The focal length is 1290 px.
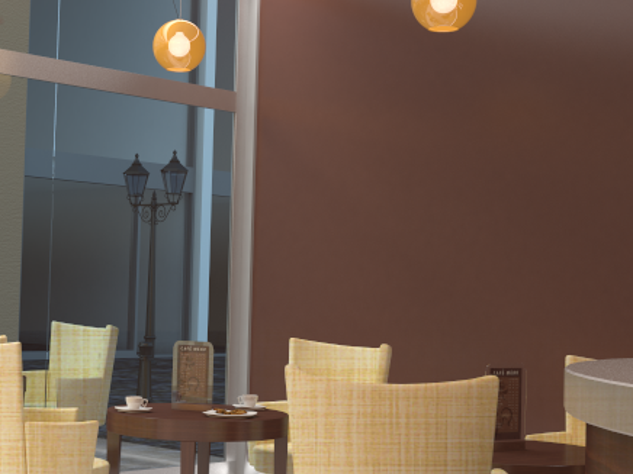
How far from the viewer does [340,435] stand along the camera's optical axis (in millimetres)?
4123

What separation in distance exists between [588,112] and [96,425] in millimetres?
3266

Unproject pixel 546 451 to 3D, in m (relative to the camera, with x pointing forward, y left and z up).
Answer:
(5.07, -0.88, -0.83)

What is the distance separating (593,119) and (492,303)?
3.94 feet

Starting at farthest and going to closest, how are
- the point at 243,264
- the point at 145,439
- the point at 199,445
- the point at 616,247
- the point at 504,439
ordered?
the point at 243,264 > the point at 145,439 > the point at 616,247 > the point at 199,445 > the point at 504,439

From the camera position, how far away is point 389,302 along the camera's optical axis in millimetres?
8071

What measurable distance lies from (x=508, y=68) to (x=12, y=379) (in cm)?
358

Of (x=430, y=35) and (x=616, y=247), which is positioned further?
(x=430, y=35)

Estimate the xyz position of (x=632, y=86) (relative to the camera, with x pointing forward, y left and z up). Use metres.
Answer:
(6.94, -1.65, 0.79)

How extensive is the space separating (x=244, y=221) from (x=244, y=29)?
1.33 m

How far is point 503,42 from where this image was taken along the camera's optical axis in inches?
299

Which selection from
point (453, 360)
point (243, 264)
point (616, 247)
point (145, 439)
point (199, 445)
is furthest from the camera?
point (243, 264)

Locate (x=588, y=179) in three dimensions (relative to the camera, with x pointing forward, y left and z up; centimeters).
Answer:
(712, -146, 31)

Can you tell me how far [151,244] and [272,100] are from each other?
4.44ft

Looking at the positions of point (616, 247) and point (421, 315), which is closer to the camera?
point (616, 247)

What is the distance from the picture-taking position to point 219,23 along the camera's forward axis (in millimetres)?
8777

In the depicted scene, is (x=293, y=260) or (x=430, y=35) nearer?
(x=430, y=35)

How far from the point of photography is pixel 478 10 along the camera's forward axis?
7.72m

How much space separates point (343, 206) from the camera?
8.36 meters

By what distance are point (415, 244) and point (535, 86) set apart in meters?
1.22

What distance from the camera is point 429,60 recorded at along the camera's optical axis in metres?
7.96

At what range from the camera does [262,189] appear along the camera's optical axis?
29.0 feet

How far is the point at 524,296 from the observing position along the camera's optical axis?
24.2 ft
